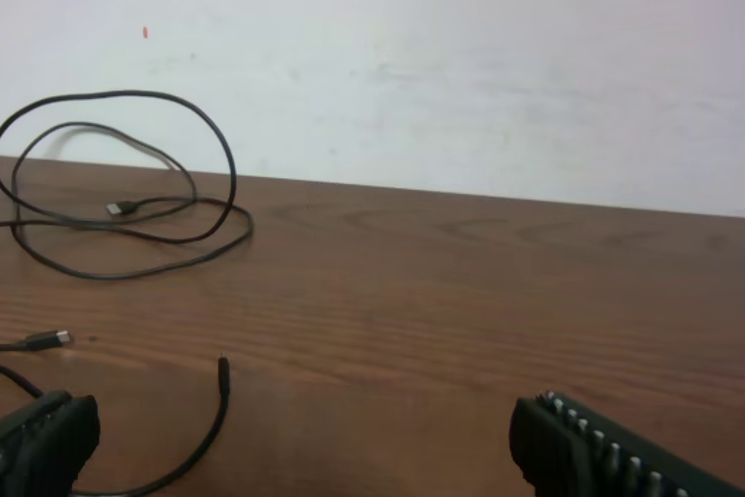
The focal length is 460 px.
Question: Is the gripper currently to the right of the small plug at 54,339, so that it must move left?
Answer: Yep.

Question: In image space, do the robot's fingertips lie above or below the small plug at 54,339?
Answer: Below.

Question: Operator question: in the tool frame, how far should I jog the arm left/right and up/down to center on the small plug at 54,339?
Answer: Left by 180 mm / down by 124 mm.

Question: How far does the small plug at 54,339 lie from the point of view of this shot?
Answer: 325 mm.

